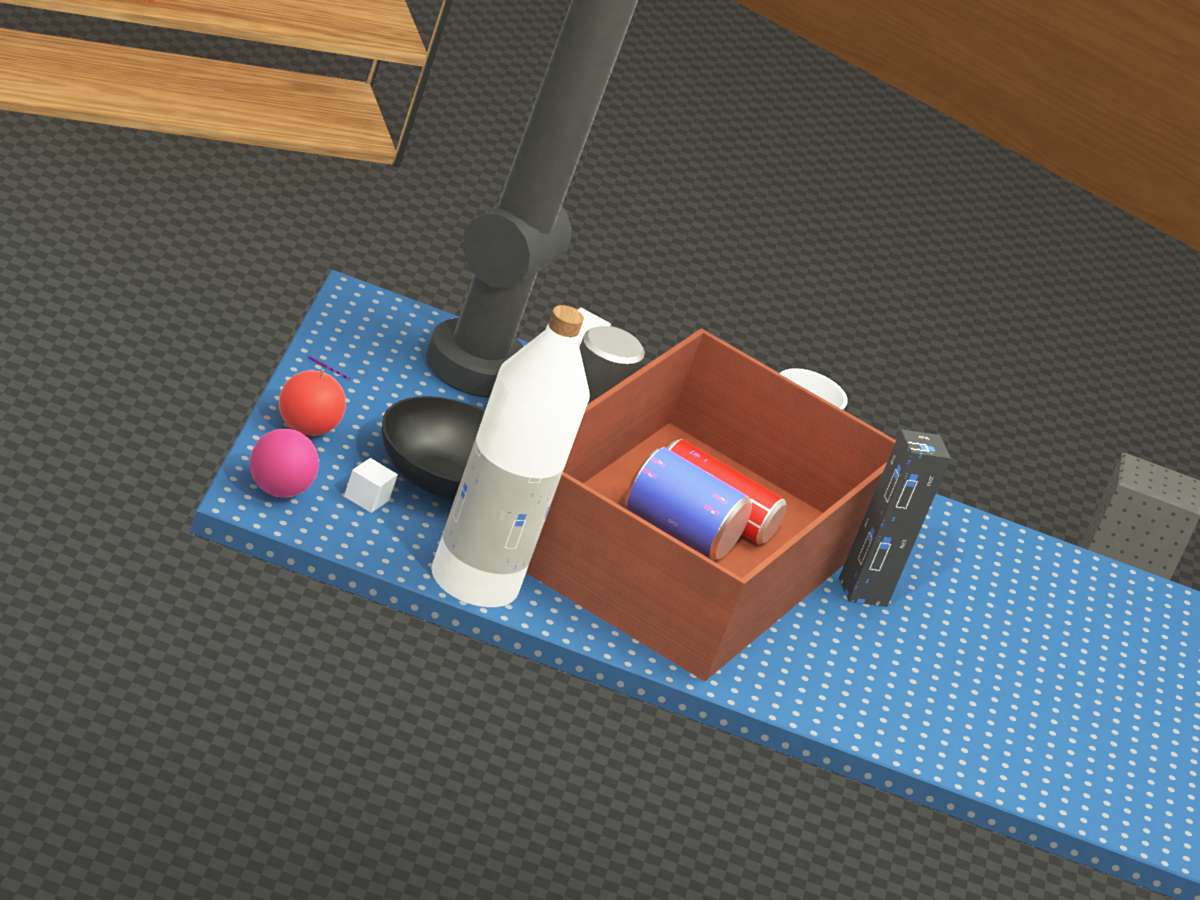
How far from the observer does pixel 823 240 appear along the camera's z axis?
19.285 ft

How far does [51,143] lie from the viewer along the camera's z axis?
5.383 metres

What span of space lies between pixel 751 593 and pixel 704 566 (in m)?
0.059

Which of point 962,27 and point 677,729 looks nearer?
point 677,729

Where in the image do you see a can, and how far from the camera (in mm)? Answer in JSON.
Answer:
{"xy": [688, 503], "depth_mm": 3662}

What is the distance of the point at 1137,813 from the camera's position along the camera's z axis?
11.674ft

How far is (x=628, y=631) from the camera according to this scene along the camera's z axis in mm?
3544

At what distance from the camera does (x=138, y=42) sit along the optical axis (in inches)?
225.43

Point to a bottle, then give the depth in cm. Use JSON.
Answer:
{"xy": [514, 467], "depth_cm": 342.5}

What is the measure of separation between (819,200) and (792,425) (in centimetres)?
221.2

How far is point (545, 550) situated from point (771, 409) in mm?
380

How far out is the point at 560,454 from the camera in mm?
3433

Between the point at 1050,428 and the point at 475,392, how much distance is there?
195.2cm

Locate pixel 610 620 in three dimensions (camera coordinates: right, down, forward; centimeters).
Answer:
(1.0, 16.6, 355.0)

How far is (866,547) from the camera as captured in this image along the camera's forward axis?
3.690 metres

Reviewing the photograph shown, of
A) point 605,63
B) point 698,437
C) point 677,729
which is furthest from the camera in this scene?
point 677,729

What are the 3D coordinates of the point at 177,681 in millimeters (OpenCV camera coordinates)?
(-510, 279, 4406)

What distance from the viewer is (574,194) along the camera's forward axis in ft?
18.862

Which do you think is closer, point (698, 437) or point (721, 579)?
point (721, 579)
